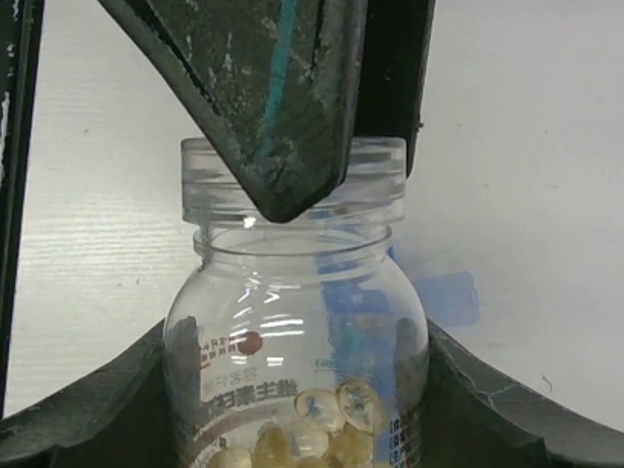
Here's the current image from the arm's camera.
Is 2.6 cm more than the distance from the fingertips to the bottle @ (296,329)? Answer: nope
